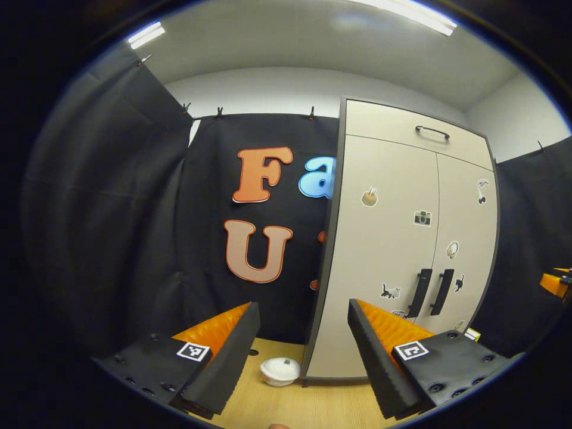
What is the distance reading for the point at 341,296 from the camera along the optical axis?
0.320 m

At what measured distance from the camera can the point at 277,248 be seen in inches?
28.81

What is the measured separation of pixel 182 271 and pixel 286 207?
0.584 m

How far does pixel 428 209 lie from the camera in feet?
0.999

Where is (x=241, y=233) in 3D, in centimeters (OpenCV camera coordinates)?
(-18.1, 8.8, 75.5)

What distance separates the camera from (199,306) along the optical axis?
29.17 inches

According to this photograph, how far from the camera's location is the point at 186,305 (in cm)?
72.9

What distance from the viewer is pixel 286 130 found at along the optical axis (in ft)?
2.424

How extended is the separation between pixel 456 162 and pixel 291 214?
1.922ft

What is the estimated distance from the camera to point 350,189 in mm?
330

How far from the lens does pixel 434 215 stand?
30.2cm

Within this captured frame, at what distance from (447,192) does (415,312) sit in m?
0.302

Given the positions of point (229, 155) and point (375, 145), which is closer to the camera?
point (375, 145)

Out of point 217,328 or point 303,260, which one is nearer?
point 217,328

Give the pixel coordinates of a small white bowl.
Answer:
[280,370]

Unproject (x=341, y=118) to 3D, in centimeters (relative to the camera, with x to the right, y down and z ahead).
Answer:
(11.4, -23.4, 34.6)

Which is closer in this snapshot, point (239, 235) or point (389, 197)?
point (389, 197)

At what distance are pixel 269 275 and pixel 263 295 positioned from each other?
0.432 ft

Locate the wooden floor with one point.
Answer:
(292, 411)
